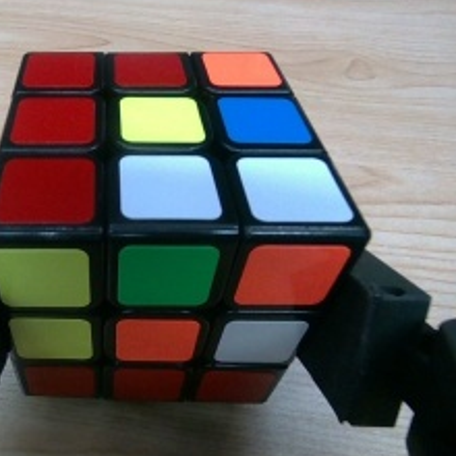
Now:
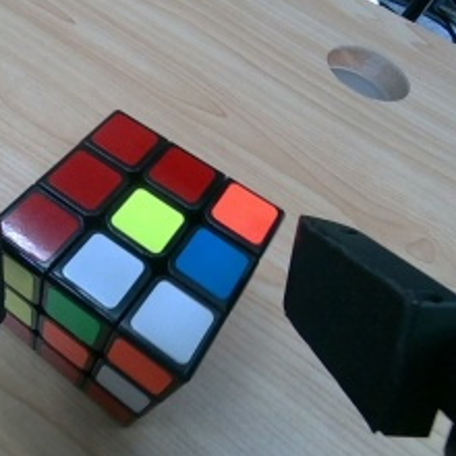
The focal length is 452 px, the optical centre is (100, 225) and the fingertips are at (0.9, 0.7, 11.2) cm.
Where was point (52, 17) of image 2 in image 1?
out of view
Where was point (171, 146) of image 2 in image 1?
[111, 54]
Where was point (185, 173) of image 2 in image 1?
[150, 66]
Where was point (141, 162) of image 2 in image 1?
[99, 79]
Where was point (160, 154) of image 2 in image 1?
[109, 64]
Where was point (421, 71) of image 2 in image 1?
out of view
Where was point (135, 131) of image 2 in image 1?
[66, 59]
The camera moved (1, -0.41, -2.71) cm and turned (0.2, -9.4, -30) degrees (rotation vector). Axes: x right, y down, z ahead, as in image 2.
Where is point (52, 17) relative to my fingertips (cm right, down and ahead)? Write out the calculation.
Same point in image 1: out of view, so can't triangulate
Estimated depth ≈ 24.6 cm
Right of the camera = (x − centre x) × depth / focal length = (52 − 100) × 24.6 / 452 = -2.6 cm
Down from the camera = (y − centre y) × depth / focal length = (17 − 225) × 24.6 / 452 = -11.3 cm
From the fingertips = (right, down, depth) − fingertips = (-2.6, -11.3, 24.6) − (0.9, 0.7, 11.2) = (-3.5, -12.0, 13.4) cm
Between the fingers? no
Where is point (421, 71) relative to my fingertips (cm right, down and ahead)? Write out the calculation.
Same point in image 1: out of view, so can't triangulate
Estimated depth ≈ 27.3 cm
Right of the camera ≈ 19.6 cm
Down from the camera ≈ -9.4 cm
From the fingertips = (right, down, depth) − fingertips = (19.6, -9.4, 27.3) − (0.9, 0.7, 11.2) = (18.7, -10.1, 16.1) cm
Between the fingers? no
